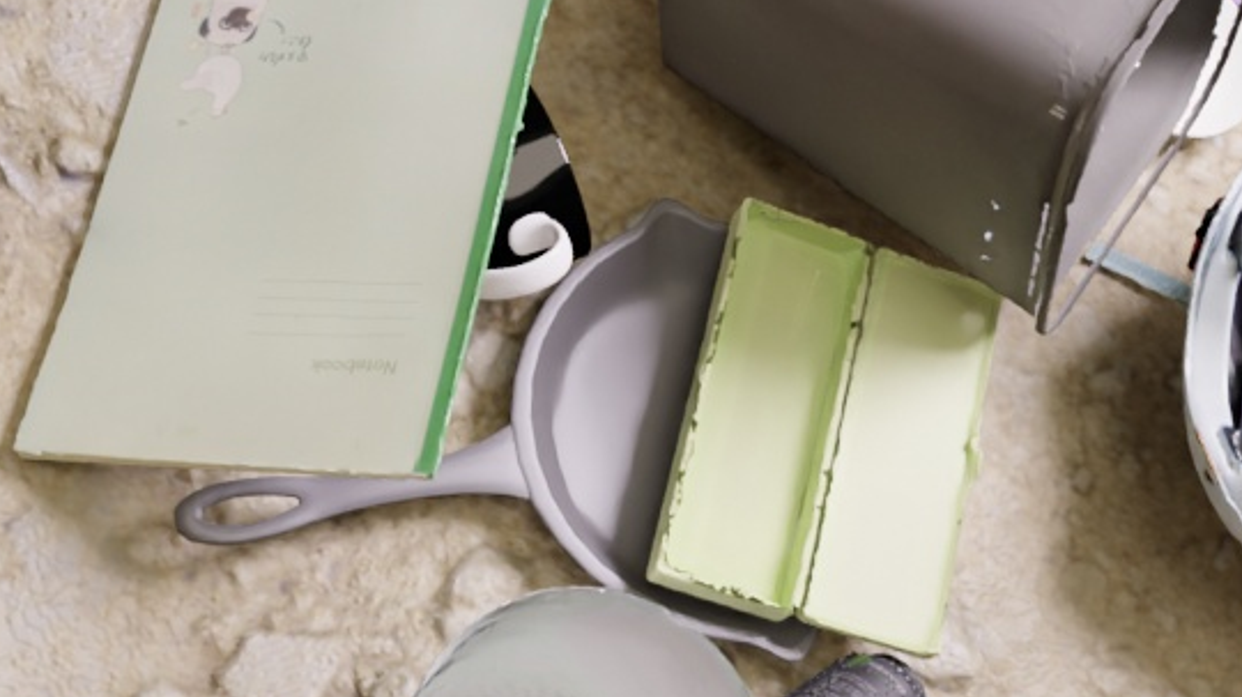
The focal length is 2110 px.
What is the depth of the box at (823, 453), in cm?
93.7
